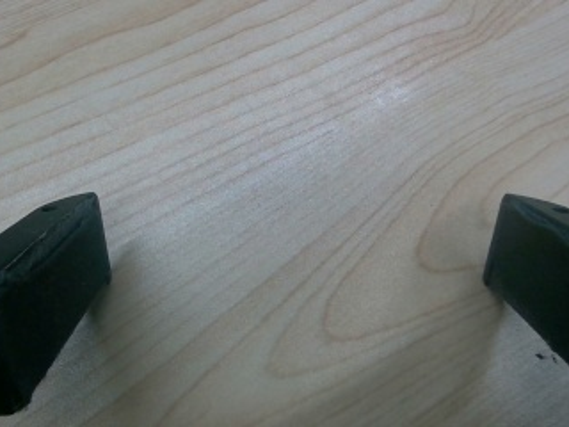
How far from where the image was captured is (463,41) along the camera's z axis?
0.427ft

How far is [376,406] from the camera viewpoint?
3.43 inches

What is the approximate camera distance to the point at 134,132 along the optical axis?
112 mm

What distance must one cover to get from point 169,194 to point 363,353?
0.064 metres

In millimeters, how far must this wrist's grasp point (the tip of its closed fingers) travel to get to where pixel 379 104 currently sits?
43

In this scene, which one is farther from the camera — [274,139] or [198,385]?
[274,139]

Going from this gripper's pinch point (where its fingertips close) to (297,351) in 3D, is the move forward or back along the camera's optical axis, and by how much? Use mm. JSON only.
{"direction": "back", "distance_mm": 21}

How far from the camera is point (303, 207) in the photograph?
0.344 feet

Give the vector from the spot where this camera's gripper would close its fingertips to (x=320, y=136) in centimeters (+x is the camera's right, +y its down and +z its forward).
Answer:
(0.6, -2.5, 0.2)

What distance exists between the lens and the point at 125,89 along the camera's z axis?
117 millimetres

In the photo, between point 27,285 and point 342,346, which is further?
point 342,346

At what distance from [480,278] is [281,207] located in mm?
54

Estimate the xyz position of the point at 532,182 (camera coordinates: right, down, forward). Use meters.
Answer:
(0.069, -0.009, 0.111)

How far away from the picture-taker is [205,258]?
0.098 meters

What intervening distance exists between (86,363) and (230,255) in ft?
0.138

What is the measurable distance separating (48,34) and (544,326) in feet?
0.523

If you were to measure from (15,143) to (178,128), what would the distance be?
0.048m

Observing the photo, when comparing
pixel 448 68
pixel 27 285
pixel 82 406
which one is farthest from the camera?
pixel 448 68

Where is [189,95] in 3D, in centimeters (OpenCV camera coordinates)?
(-2.9, -3.6, 11.8)

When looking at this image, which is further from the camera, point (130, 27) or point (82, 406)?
point (130, 27)

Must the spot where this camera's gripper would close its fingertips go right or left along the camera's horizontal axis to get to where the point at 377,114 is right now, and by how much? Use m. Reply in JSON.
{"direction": "right", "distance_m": 0.023}

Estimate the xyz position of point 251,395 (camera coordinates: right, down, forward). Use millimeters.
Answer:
(-8, 41, 87)

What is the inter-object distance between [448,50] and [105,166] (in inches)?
4.49

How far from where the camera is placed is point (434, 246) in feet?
0.335

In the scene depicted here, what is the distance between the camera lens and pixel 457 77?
0.407 ft

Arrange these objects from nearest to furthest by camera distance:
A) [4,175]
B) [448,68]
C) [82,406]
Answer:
[82,406]
[4,175]
[448,68]

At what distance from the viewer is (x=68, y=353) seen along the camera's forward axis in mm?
88
